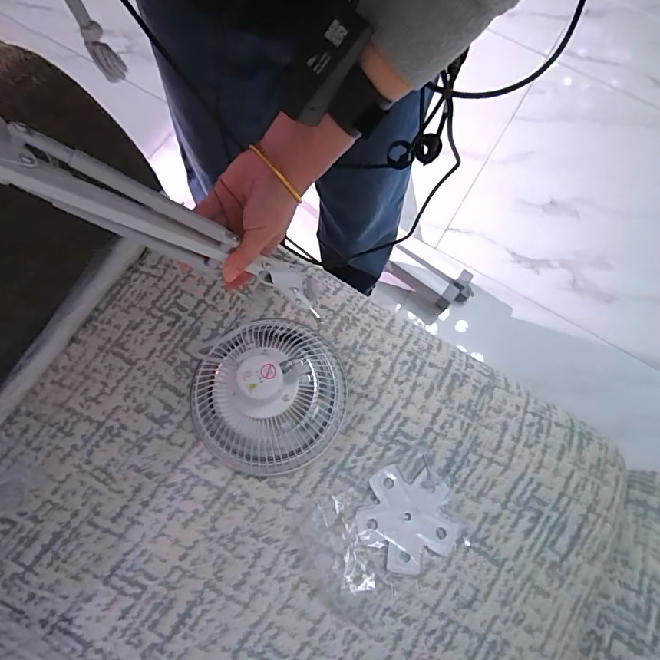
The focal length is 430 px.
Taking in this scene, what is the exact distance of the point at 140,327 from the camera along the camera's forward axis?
573mm

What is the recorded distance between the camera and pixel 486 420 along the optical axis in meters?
0.56

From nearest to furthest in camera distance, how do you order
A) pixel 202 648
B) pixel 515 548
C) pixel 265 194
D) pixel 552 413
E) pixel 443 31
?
pixel 443 31, pixel 265 194, pixel 202 648, pixel 515 548, pixel 552 413

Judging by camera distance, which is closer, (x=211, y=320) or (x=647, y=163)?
(x=211, y=320)

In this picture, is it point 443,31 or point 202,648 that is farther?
point 202,648

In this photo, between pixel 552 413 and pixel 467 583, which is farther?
pixel 552 413

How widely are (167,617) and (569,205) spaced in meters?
1.34

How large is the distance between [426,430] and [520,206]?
3.124 ft

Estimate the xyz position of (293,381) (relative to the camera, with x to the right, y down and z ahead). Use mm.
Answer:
(-41, 57, 475)

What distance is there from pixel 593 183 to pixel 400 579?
1.26 m

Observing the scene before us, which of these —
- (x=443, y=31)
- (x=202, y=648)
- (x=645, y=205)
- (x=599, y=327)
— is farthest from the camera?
(x=645, y=205)

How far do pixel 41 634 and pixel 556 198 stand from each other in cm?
141.6

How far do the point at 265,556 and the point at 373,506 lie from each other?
0.14 meters

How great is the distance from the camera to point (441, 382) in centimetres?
57.6

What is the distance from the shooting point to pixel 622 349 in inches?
43.44

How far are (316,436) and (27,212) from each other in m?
0.41

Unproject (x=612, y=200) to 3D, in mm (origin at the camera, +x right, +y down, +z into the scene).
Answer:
(822, -377, 1247)

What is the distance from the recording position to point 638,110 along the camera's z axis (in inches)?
53.03

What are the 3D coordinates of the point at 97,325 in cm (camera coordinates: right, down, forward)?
(-31.6, -0.6, 58.1)

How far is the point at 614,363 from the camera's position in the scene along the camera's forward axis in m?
1.10

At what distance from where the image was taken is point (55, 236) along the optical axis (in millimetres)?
516

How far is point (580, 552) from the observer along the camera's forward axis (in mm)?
521

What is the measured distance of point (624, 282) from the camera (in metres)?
1.15
